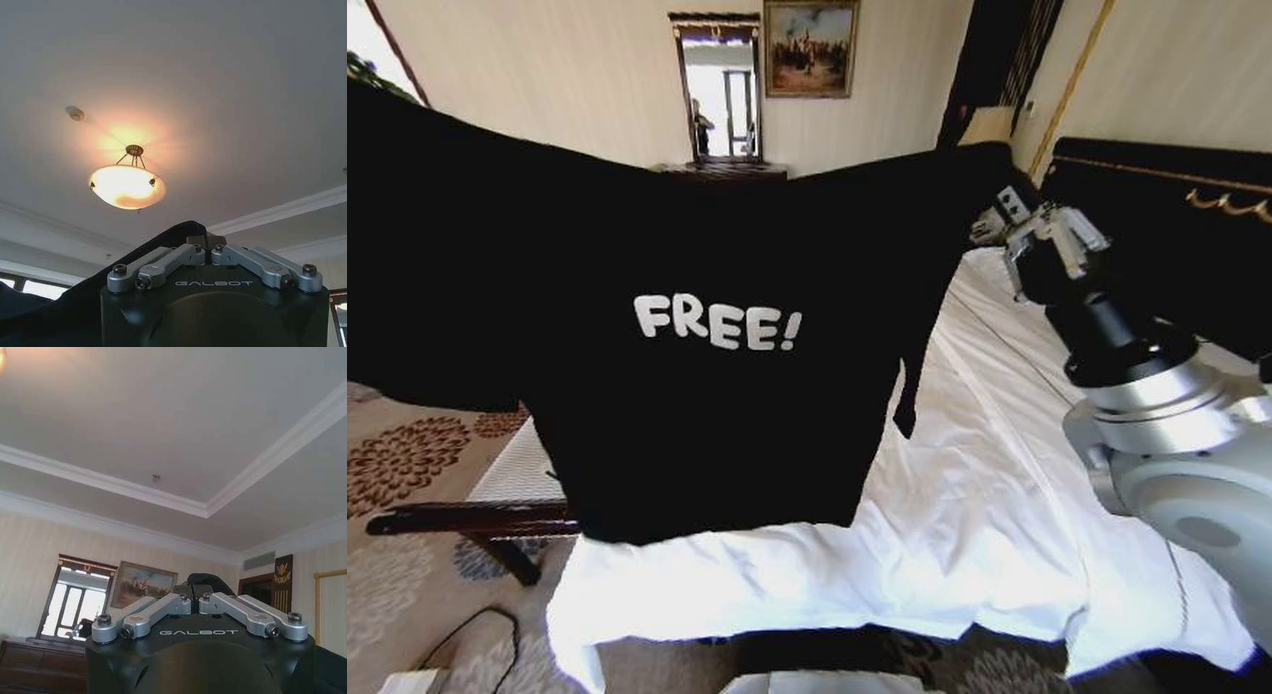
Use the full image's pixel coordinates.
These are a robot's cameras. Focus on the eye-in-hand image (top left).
Which is the closer of the two, the lit ceiling lamp @ 126,185 or point 37,168?
Answer: Looking at the lit ceiling lamp @ 126,185 and point 37,168, what sits nearer the lens is the lit ceiling lamp @ 126,185.
Can you tell how far point 123,214 is from the camera, in feet?
Answer: Point 123,214 is at a depth of 11.0 ft.
distance from camera to point 152,99, in feet?
Answer: Point 152,99 appears at a camera distance of 6.1 ft.
Which of point 95,188 or point 196,39 is the shorter distance from the camera?
Answer: When point 95,188 and point 196,39 are compared by distance to the camera, the closer is point 196,39.
point 225,210 vs point 225,96, which is further away
Answer: Checking point 225,210 against point 225,96, the farther from the camera turns out to be point 225,210.
